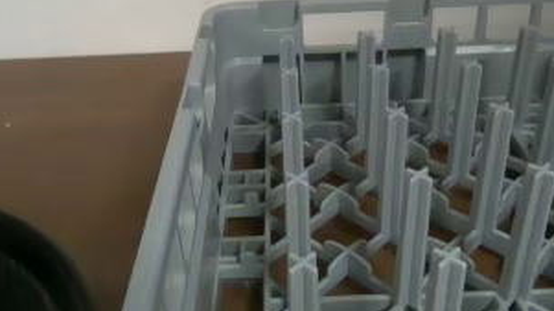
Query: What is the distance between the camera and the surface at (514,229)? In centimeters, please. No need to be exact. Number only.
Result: 28
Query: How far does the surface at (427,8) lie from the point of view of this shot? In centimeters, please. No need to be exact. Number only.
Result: 44
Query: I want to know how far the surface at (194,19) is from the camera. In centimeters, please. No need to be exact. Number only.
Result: 61
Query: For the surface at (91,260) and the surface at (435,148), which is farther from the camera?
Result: surface at (435,148)
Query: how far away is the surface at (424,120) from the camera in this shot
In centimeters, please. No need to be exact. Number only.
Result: 45
